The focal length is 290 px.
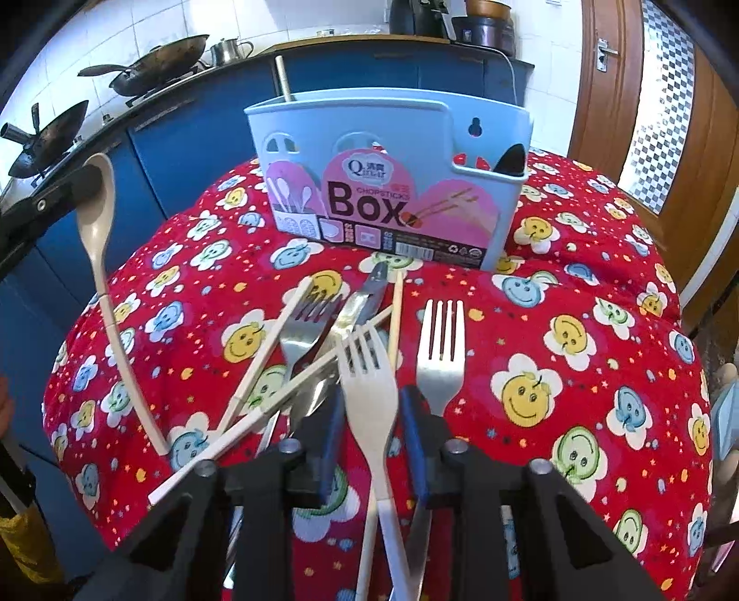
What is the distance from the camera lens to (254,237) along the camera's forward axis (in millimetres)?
226

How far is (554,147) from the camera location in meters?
1.014

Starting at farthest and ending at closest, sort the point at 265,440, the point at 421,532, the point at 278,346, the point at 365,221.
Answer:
the point at 365,221
the point at 278,346
the point at 265,440
the point at 421,532

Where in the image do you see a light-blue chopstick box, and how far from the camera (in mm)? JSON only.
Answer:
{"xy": [392, 139], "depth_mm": 131}

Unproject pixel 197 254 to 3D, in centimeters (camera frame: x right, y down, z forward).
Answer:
(-16.0, -6.1, 22.2)

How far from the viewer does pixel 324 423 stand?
9.3cm

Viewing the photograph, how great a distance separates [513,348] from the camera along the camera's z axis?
0.454 ft

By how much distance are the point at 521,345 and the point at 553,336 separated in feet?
0.077

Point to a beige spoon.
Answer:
[94,217]

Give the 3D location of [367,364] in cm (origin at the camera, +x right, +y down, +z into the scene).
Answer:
(-0.1, 2.0, 12.9)

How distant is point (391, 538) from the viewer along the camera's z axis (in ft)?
0.274

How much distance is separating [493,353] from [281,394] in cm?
10.9

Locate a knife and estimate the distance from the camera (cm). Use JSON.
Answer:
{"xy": [364, 296], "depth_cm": 16.7}

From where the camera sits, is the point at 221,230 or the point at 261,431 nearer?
the point at 261,431

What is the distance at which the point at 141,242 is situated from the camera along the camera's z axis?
54.2 centimetres

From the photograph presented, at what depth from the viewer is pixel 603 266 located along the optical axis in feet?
0.589

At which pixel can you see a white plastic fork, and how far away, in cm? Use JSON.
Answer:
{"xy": [369, 384], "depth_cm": 11.9}

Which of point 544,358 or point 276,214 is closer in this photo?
point 544,358

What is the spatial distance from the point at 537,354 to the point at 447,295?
64 millimetres

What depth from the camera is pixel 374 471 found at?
0.099m

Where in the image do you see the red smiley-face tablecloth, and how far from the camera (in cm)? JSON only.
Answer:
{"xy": [577, 324], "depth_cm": 14.2}

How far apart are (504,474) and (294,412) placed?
0.096 metres
